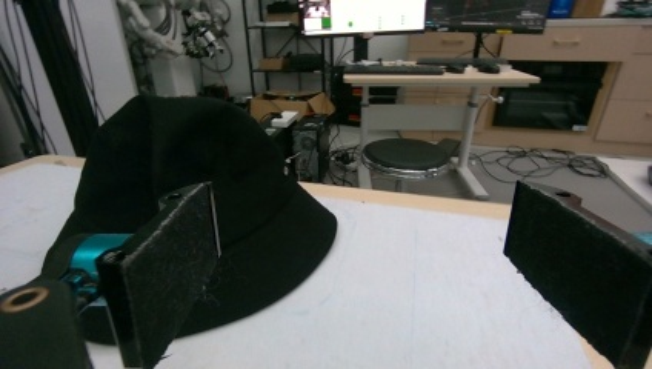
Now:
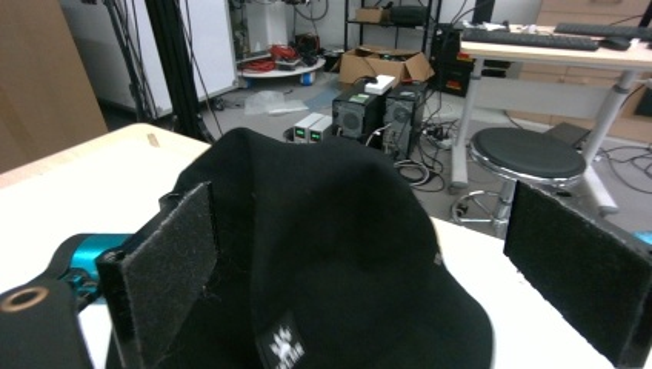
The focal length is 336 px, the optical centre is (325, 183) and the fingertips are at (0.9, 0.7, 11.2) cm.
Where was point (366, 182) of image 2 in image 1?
[224, 116]
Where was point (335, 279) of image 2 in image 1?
[215, 186]
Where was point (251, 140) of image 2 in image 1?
[147, 101]
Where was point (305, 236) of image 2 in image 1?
[188, 154]
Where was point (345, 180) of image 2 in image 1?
[210, 119]
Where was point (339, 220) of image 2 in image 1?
[212, 146]
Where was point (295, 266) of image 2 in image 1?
[184, 175]
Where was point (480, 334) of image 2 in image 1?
[323, 220]
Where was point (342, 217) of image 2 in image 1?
[213, 144]
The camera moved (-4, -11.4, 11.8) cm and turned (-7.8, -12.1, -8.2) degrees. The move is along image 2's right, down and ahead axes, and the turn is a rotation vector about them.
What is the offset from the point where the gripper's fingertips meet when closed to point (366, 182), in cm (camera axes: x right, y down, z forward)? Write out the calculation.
In image 1: (224, 116)
Lens distortion: small
Without the rotation = (224, 116) rotated by (7.8, 12.1, 8.2) degrees = (309, 61)
Parallax in y = 61 - 182 = -121 px
Pixels from centre = 61 - 183 = -122 px
Depth = (focal length * move down - pixels from centre * move ahead) / parallax = (336 * (-11.4) - (-122) * 11.8) / (-121) = (-3830.4 - (-1439.6)) / (-121) = -2390.8 / (-121) = 19.8 cm
Right of the camera = (x - centre x) * depth / focal length = (366 - 325) * 19.8 / 336 = 2.4 cm
Down from the camera = (y - centre y) * depth / focal length = (182 - 183) * 19.8 / 336 = -0.1 cm
Offset = (right, down, depth) - fingertips = (2.4, -0.1, 19.8) - (0.9, 0.7, 11.2) = (1.5, -0.8, 8.6) cm
Between the fingers? no
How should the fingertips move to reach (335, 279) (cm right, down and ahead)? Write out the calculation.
In image 1: (215, 186)
Lens distortion: small
Without the rotation = (215, 186) rotated by (7.8, 12.1, 8.2) degrees = (293, 131)
Parallax in y = 131 - 279 = -148 px
Pixels from centre = 131 - 183 = -52 px
Depth = (focal length * move down - pixels from centre * move ahead) / parallax = (336 * (-11.4) - (-52) * 11.8) / (-148) = (-3830.4 - (-613.6)) / (-148) = -3216.8 / (-148) = 21.7 cm
Right of the camera = (x - centre x) * depth / focal length = (335 - 325) * 21.7 / 336 = 0.6 cm
Down from the camera = (y - centre y) * depth / focal length = (279 - 183) * 21.7 / 336 = 6.2 cm
Offset = (right, down, depth) - fingertips = (0.6, 6.2, 21.7) - (0.9, 0.7, 11.2) = (-0.3, 5.5, 10.5) cm
Between the fingers? no
